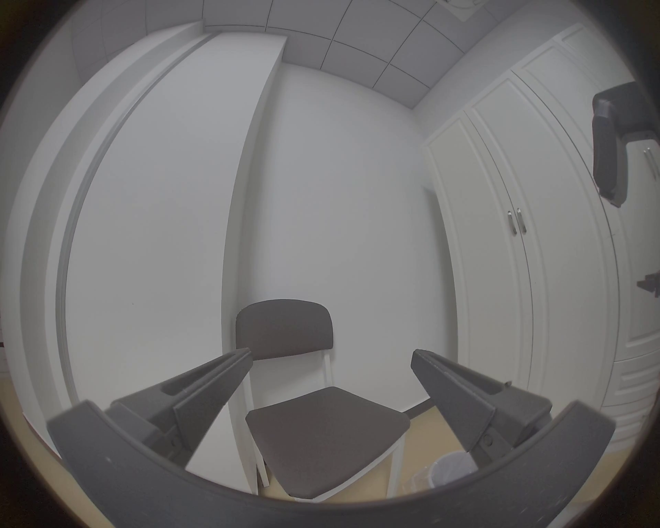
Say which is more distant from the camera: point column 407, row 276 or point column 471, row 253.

Point column 407, row 276.

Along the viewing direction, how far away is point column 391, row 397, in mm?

816 mm.

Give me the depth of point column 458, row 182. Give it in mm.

794 mm.

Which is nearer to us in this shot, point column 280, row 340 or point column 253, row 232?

Point column 280, row 340.

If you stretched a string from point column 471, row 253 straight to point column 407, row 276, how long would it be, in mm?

379 mm.

